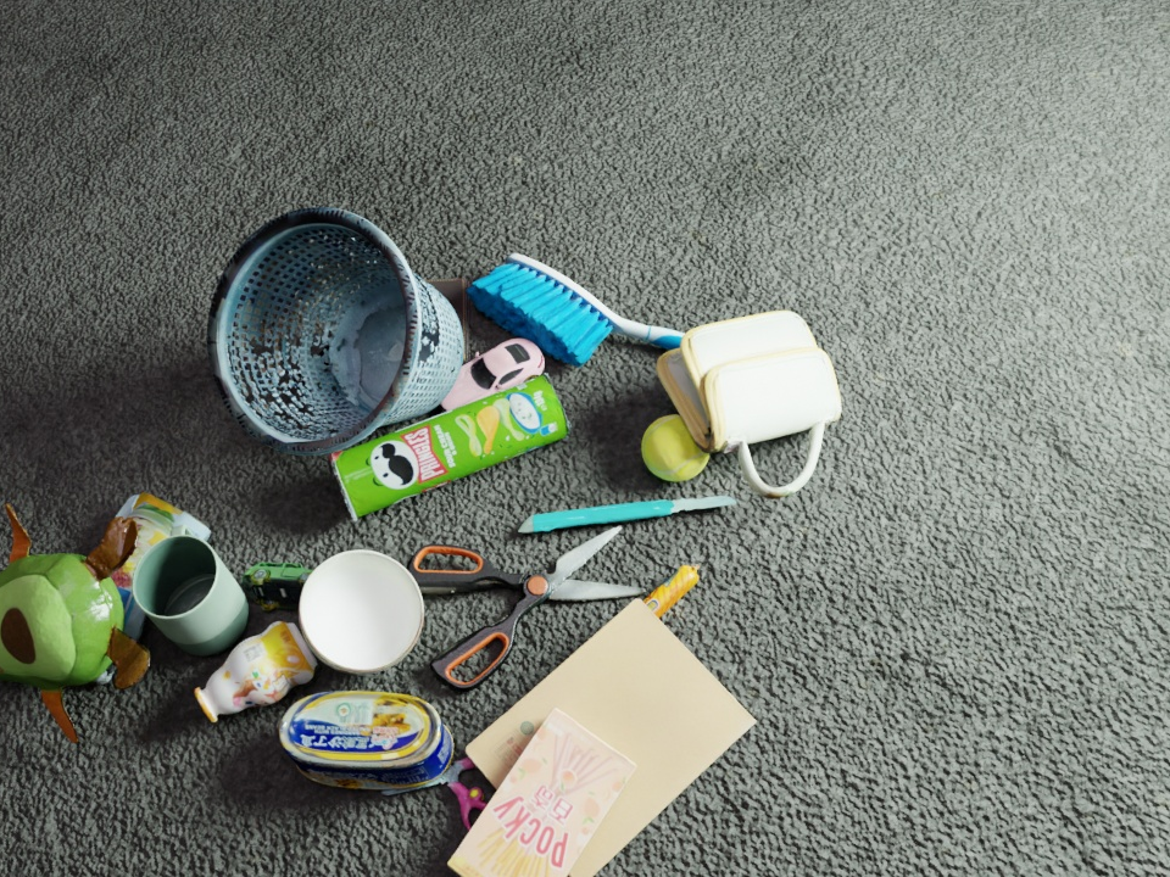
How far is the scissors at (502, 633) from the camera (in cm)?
104.9
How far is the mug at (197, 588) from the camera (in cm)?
105.5
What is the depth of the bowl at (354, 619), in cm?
102.9
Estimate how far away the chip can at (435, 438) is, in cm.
111.7
